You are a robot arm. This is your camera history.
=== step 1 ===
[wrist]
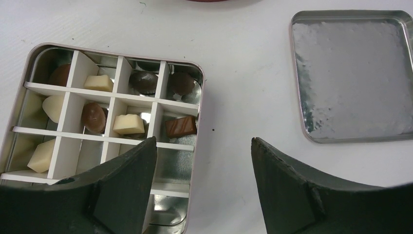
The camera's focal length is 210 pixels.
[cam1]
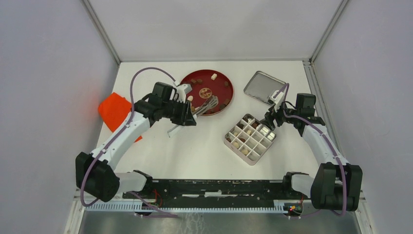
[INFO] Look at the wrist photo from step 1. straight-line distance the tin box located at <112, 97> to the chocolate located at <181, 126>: 8 cm
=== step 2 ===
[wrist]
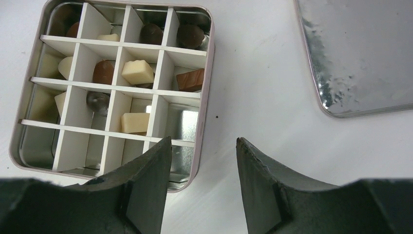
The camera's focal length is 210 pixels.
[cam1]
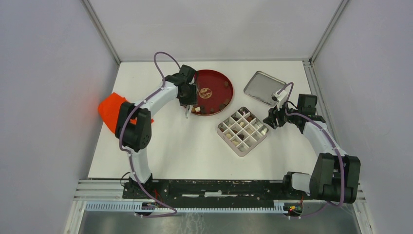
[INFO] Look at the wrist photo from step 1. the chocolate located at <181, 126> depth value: 24 cm
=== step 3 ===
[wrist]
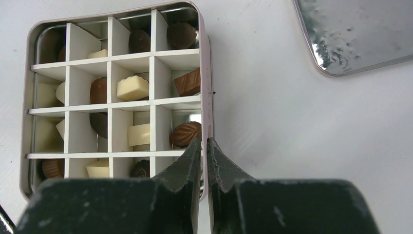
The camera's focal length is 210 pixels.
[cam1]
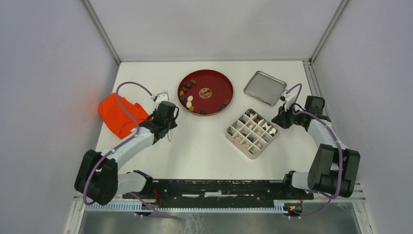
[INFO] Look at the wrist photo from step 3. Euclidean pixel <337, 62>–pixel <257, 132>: 11 cm
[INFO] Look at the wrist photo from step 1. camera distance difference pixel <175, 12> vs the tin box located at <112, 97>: 7 cm
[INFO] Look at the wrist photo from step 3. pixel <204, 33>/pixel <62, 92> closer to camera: Pixel <204, 33>
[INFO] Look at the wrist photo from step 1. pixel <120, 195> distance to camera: 9 cm
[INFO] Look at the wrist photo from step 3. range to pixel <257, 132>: 22 cm
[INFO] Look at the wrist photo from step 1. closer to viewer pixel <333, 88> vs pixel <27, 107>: Pixel <27, 107>
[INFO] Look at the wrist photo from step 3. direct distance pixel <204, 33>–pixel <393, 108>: 20 cm
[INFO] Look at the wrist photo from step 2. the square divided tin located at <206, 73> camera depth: 20 cm
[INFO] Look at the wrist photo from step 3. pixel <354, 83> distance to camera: 21 cm
